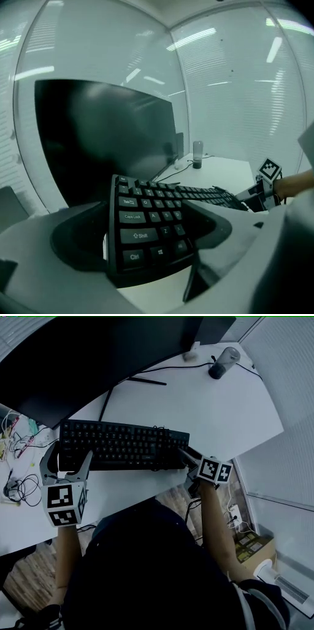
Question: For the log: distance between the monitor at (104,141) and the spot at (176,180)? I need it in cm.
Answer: Straight line: 48.0 centimetres.

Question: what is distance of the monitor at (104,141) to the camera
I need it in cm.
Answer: It's about 19.8 centimetres away.

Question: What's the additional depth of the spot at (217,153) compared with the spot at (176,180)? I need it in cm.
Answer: Close to 32.4 centimetres.

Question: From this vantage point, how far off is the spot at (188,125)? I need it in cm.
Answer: Somewhere near 99.0 centimetres.

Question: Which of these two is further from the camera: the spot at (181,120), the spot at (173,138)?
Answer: It would be the spot at (181,120).

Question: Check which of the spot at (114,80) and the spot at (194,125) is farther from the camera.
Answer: Farther: the spot at (194,125)

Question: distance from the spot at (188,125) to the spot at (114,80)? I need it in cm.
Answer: About 84.4 centimetres apart.

